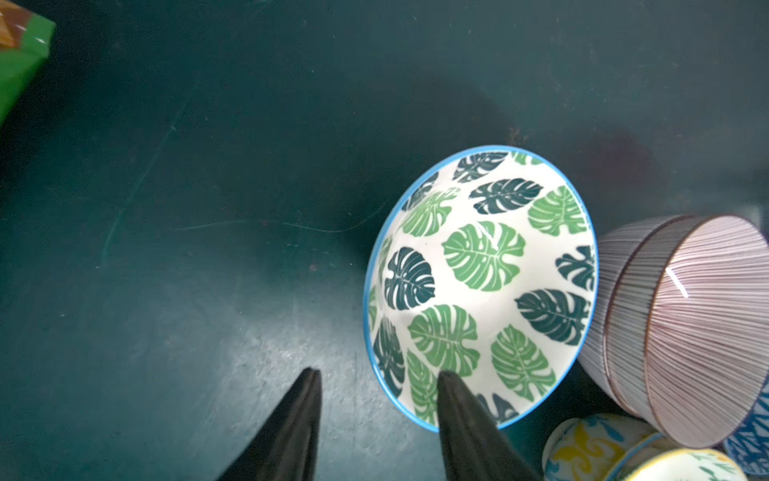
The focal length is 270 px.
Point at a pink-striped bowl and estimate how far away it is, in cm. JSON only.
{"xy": [687, 321], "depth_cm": 17.4}
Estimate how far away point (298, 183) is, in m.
0.144
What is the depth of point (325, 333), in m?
0.157
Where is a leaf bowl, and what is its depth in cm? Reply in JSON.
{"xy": [482, 279], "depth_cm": 16.7}
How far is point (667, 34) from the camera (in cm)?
20.1
